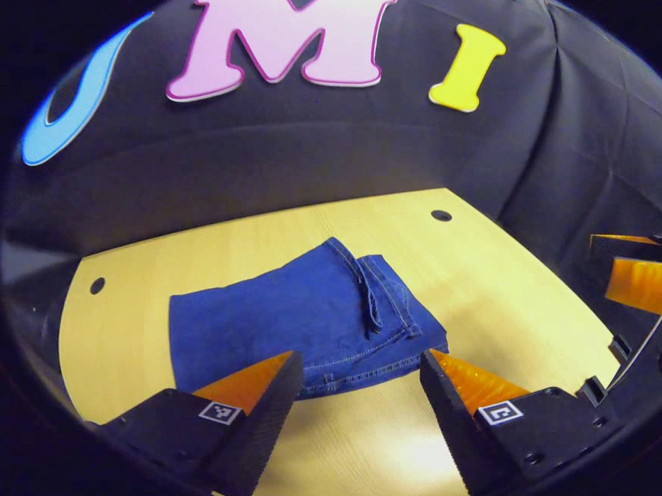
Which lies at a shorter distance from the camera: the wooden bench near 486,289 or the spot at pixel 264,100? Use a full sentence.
Comparing how far the wooden bench near 486,289 and the spot at pixel 264,100 are from the camera, the nearer is the spot at pixel 264,100.
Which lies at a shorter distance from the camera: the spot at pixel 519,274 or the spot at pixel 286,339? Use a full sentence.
Comparing how far the spot at pixel 519,274 and the spot at pixel 286,339 are from the camera, the nearer is the spot at pixel 286,339.
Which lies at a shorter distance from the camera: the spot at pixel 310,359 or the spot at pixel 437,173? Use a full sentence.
Comparing how far the spot at pixel 310,359 and the spot at pixel 437,173 are from the camera, the nearer is the spot at pixel 310,359.
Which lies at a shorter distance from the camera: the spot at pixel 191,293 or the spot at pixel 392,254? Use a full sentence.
Comparing how far the spot at pixel 191,293 and the spot at pixel 392,254 are from the camera, the nearer is the spot at pixel 191,293.
